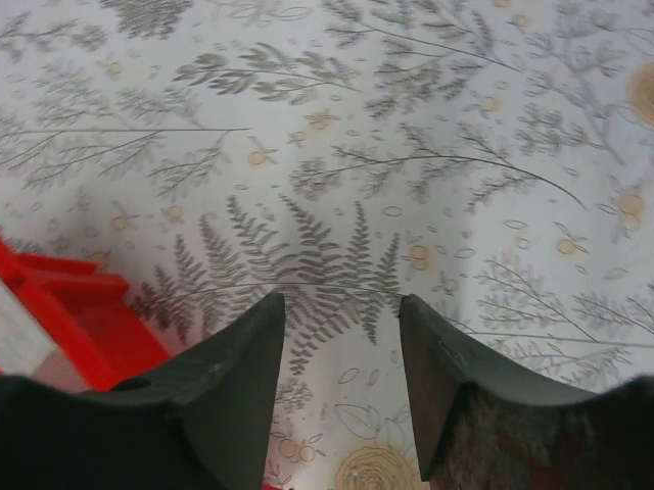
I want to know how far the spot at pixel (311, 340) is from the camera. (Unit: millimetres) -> Close to 239mm.
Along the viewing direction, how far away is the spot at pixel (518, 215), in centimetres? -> 23.6cm or so.
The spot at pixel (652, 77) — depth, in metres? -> Depth: 0.239m.
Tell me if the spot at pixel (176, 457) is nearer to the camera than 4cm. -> no
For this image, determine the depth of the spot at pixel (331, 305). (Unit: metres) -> About 0.240m.
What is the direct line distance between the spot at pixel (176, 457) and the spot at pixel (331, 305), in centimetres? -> Around 18.4cm, point to point.
